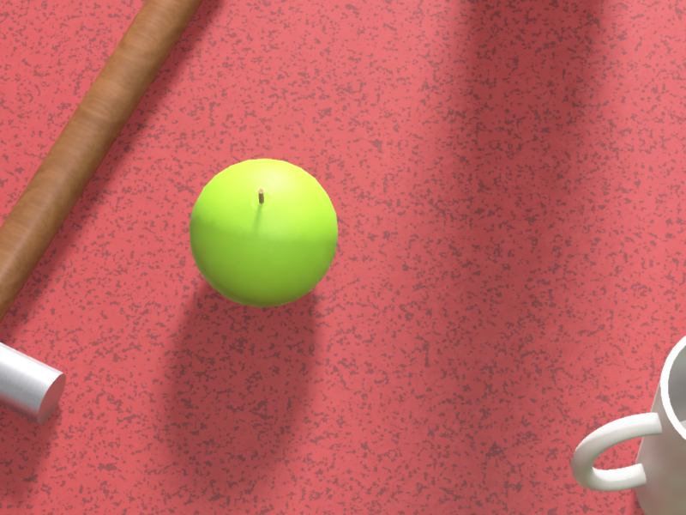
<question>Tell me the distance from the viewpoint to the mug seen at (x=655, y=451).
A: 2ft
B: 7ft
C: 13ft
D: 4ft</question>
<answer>D</answer>
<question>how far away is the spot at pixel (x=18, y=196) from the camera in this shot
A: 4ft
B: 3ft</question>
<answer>A</answer>
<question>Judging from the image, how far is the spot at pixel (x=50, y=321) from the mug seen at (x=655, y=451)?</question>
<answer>1ft</answer>
